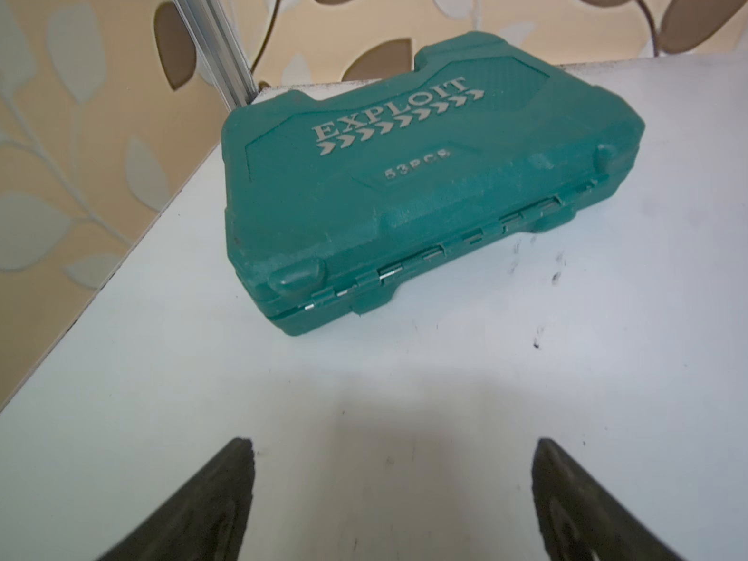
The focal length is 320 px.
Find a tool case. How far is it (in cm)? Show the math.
Pixel: (379, 179)
Endpoints: (226, 235), (625, 102)
Size in the image = √((625 - 226)² + (235 - 102)²) = 421 px
Actual size ≈ 23.3 cm
Depth = focal length · actual size / size in the image = 320 · 23.3 / 421 = 17.7 cm
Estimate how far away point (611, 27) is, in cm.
33.8
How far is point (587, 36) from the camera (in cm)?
34.7
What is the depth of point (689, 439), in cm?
13.2
